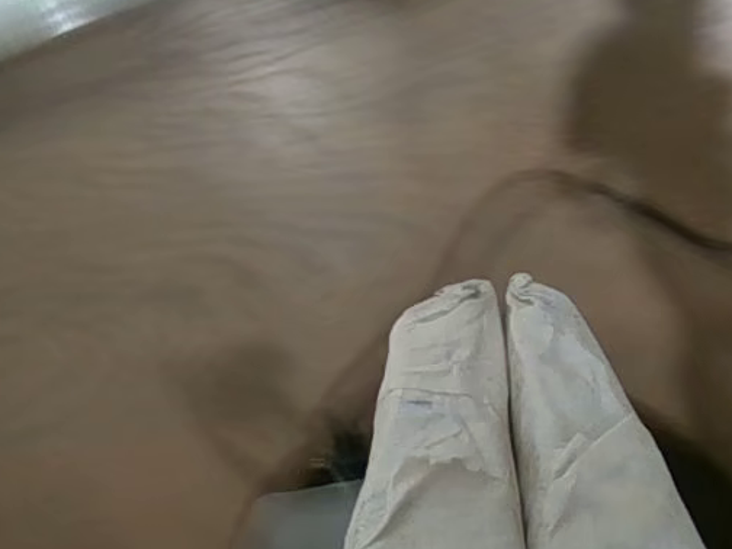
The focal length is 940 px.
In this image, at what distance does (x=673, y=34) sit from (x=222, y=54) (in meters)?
0.42

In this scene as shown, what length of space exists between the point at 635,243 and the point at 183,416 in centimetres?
57.0

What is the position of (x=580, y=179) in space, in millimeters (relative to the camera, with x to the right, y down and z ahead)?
(197, -85, 851)

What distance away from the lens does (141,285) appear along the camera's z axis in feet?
3.50

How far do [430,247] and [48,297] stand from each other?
1.578ft

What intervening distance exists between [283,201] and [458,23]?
25.2cm

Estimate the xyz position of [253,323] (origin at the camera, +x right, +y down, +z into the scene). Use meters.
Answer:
(-0.121, 0.056, 1.032)

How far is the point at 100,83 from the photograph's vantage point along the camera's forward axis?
99.0 cm

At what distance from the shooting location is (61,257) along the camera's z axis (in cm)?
109.2

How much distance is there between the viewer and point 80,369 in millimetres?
1146

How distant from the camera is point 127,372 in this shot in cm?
112.2

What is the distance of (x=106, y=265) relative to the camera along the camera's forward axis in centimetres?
107.6

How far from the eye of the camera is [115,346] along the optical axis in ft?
3.65

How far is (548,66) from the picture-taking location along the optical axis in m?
0.83

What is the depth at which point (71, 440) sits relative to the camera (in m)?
1.19

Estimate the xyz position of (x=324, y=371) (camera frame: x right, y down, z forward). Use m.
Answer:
(-0.043, 0.108, 1.022)
